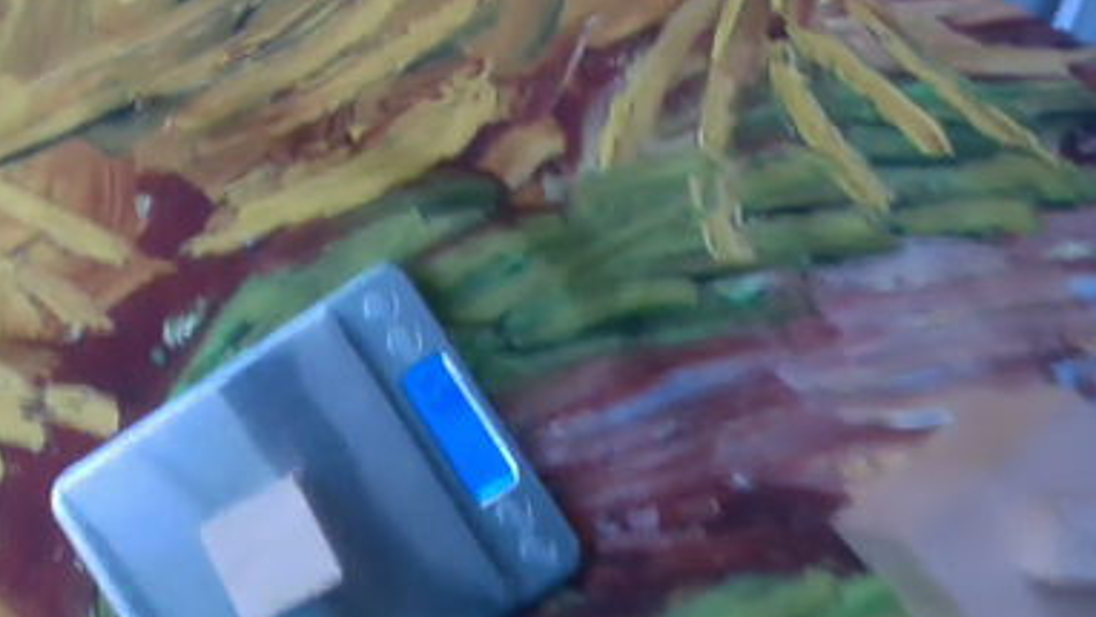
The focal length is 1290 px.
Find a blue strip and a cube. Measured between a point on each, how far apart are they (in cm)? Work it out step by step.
Blue strip: pixel (460, 434), depth ≈ 38.1 cm
Cube: pixel (276, 563), depth ≈ 34.7 cm
Gap in the image plane ≈ 6.1 cm
Depth gap = 38.1 - 34.7 = 3.4 cm
Distance = √(gap in the image plane² + depth gap²) = √(6.1² + 3.4²) = 7.0 cm
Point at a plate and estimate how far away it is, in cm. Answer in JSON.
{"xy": [362, 434], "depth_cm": 37.9}
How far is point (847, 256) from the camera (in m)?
0.386
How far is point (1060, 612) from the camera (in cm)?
31.8
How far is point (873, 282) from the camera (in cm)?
38.5
